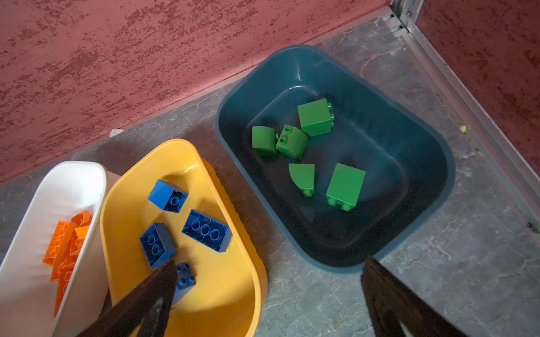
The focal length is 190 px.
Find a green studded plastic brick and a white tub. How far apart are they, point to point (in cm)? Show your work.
Green studded plastic brick: at (347, 177), depth ≈ 21.2 cm
White tub: at (74, 187), depth ≈ 35.5 cm
Gap across the image ≈ 45.3 cm
Depth gap = 35.5 − 21.2 = 14.3 cm
Straight-line distance = √(gap across the image² + depth gap²) = √(45.3² + 14.3²) = 47.5 cm
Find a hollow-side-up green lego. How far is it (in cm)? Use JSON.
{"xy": [263, 134], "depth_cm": 26.6}
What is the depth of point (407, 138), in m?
0.198
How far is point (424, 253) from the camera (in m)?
0.199
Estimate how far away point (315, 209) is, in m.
0.241
